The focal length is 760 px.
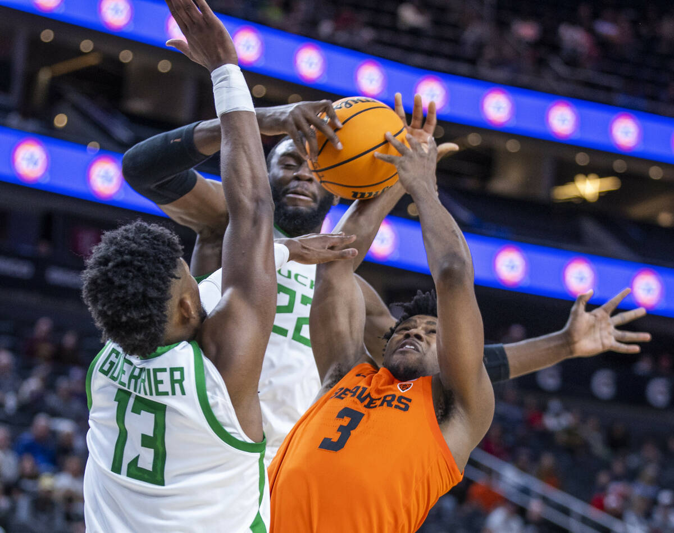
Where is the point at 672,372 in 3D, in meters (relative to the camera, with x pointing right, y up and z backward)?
(7.67, -2.41, -17.28)

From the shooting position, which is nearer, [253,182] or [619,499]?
[253,182]

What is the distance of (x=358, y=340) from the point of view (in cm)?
334

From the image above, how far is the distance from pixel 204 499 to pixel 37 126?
13.1 metres

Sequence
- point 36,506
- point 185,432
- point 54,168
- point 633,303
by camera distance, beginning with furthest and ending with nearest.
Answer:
point 633,303
point 54,168
point 36,506
point 185,432

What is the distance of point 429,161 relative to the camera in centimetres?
295

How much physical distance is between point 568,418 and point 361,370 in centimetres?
1216

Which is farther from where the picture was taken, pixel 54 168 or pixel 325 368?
pixel 54 168

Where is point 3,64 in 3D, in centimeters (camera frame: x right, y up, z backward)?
(-830, 502, -1883)

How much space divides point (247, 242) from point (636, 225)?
741 inches

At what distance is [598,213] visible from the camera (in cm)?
1930

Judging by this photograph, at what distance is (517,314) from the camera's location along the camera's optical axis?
62.5ft

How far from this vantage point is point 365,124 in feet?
9.83

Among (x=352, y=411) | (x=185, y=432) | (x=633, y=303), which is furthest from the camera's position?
(x=633, y=303)

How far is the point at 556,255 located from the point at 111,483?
15.5m

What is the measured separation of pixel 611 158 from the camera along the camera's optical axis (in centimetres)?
1861

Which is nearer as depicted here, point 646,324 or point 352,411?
point 352,411

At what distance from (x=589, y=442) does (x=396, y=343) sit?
12.1 metres

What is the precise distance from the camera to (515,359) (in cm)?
367

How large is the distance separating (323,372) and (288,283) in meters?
0.54

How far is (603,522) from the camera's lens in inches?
412

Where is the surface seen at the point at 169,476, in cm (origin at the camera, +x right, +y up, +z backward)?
(-46, -58, -209)

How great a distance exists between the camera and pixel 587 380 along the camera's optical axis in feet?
52.7
